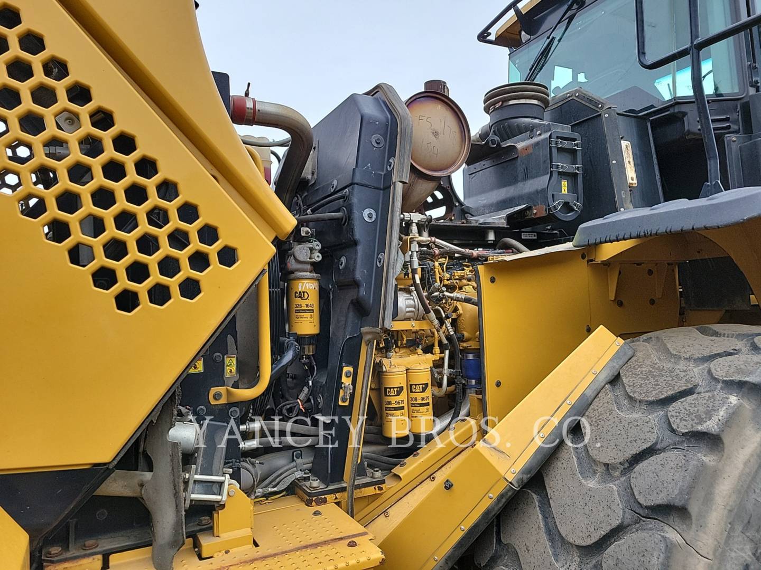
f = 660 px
Let's figure out how wide the yellow oil filter at <394, 402> is. Answer: 0.1 metres.
Can the hand, opened 0.01 metres, get around the black rubber hose at <426, 305>? True or false? Answer: False.
Judging from the image, how far is the black rubber hose at <426, 305> from the yellow oil filter at <394, 402>? Answer: 0.4 metres.
